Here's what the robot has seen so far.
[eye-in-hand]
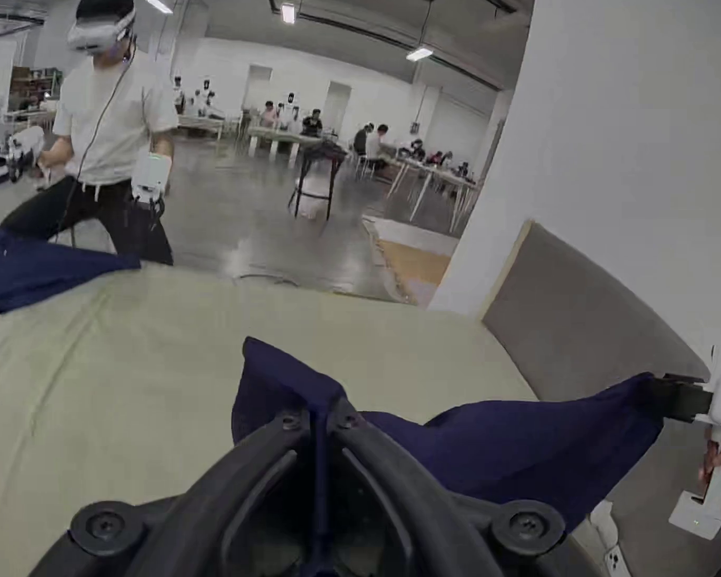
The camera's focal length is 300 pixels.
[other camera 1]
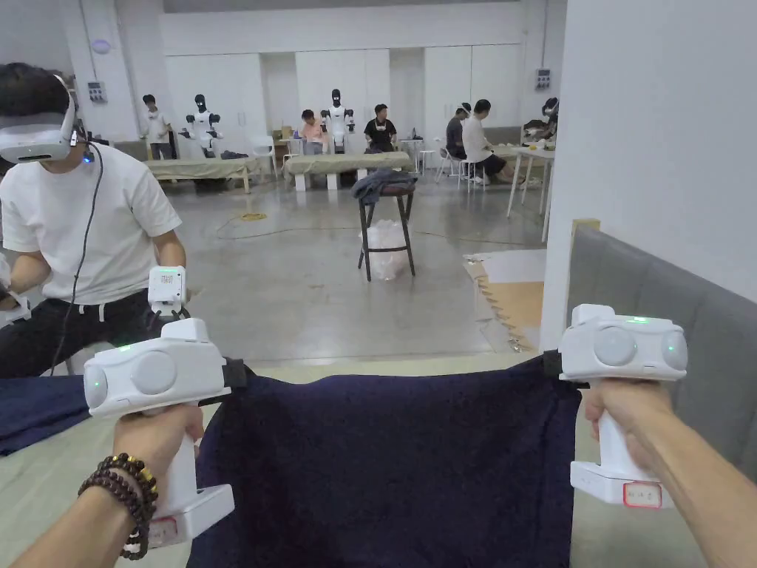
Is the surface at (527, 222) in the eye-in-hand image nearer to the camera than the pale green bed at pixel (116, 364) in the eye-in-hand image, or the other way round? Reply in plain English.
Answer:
The pale green bed at pixel (116, 364) in the eye-in-hand image, I think.
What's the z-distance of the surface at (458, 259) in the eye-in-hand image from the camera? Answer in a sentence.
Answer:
That's 138.5 cm.
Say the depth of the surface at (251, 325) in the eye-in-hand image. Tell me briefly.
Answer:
68.0 cm or so.
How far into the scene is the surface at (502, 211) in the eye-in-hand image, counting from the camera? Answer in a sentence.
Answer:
The surface at (502, 211) in the eye-in-hand image sits about 113.7 cm away.
